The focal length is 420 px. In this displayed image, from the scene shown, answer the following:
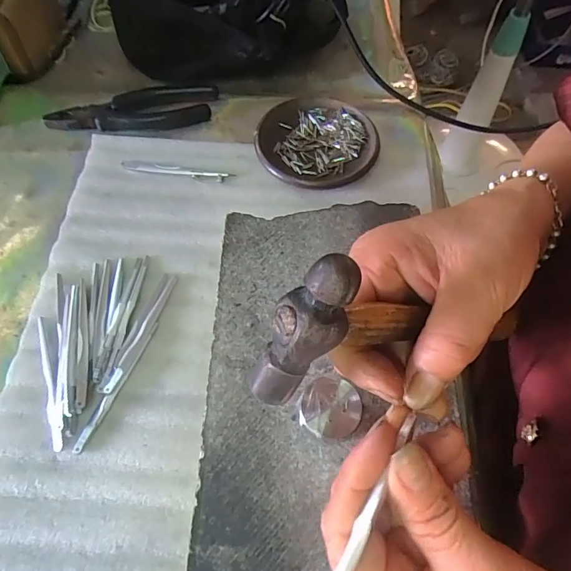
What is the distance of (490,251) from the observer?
0.173 meters

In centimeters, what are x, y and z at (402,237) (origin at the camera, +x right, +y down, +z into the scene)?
(5.0, -2.1, 18.1)

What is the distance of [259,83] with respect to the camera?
1.575ft

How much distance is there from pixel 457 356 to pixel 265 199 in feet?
0.845

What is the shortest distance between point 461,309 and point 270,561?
0.159 m

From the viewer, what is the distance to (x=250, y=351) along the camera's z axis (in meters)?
0.265

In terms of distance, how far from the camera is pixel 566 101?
29.4 centimetres

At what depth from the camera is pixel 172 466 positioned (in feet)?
0.939

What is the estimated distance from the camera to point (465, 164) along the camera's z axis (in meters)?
1.001

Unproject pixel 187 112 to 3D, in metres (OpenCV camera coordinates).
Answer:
(-0.098, -0.173, 0.425)

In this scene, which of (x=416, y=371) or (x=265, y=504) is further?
(x=265, y=504)

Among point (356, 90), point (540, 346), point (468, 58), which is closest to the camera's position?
point (540, 346)

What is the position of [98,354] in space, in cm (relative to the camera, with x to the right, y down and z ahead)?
(-13.8, 5.1, 31.2)

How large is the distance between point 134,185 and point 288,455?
0.282m

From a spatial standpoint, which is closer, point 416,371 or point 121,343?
point 416,371

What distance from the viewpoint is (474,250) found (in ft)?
0.573

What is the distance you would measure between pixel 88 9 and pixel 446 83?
994mm

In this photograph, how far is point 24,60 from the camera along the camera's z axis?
46.4cm

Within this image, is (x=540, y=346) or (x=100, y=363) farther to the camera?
(x=100, y=363)

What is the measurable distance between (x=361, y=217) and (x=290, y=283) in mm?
76

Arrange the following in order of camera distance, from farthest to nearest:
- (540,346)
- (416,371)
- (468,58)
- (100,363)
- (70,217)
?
1. (468,58)
2. (70,217)
3. (100,363)
4. (540,346)
5. (416,371)

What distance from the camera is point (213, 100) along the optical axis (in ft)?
1.445

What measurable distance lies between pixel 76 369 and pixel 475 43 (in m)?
1.356
